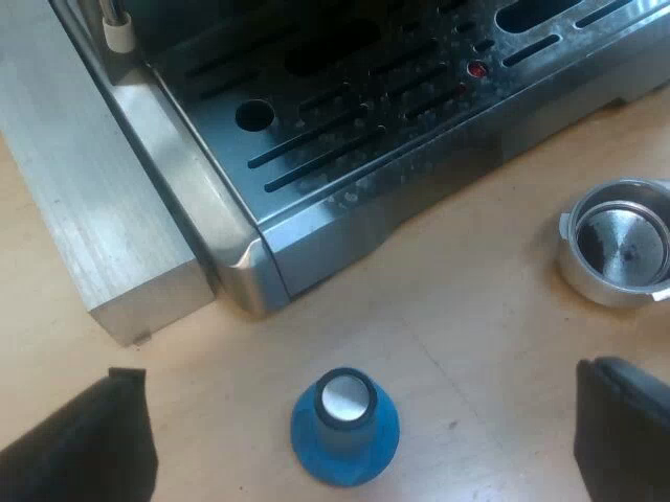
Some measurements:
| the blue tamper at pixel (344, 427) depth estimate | 0.24 metres |
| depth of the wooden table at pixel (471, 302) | 0.33 metres |
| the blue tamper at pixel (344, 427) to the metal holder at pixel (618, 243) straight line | 0.18 metres |
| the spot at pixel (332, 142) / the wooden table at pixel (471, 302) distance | 0.11 metres |
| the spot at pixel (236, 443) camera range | 0.30 metres |
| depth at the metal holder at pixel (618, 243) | 0.33 metres |
